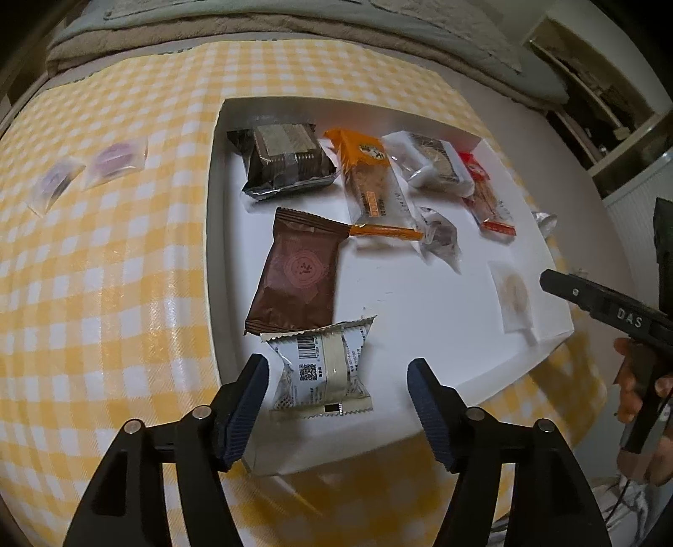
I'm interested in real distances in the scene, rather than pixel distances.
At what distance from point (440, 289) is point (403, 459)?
0.511 ft

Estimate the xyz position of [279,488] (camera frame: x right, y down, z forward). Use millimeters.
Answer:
(-40, 153, 151)

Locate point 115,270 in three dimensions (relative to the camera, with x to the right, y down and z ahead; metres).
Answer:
(-0.186, -0.011, 0.168)

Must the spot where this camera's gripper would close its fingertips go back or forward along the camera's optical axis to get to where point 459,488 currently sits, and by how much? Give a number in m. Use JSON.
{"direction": "back", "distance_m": 0.088}

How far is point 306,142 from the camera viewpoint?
8.35 inches

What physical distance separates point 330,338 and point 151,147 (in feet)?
0.941

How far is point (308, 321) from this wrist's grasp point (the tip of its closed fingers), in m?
0.057

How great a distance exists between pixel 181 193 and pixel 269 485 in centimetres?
26.3

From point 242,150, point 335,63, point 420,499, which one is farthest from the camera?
point 335,63

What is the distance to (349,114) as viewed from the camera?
0.784ft

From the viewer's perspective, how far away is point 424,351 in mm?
208

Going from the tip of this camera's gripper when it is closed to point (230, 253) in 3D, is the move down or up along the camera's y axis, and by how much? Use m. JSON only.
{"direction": "up", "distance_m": 0.058}

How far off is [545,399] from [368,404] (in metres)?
0.250

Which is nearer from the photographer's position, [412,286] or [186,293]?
[186,293]

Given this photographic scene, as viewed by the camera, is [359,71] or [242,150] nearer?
[242,150]

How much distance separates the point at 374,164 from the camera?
0.772ft

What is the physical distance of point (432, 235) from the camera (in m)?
0.243

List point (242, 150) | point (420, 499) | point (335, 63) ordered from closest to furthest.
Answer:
point (420, 499)
point (242, 150)
point (335, 63)

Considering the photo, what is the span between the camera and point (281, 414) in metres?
0.164

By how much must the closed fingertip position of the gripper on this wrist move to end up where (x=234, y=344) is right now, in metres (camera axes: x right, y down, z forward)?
(-0.069, 0.008, 0.043)

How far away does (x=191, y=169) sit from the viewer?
0.224 metres

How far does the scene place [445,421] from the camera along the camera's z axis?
0.068 metres

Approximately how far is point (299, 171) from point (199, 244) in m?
0.105

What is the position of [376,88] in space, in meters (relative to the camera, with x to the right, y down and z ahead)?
(0.073, -0.331, 0.355)

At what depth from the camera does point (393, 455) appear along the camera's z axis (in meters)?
0.177

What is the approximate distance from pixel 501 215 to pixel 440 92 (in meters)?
0.349

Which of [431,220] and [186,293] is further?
[431,220]
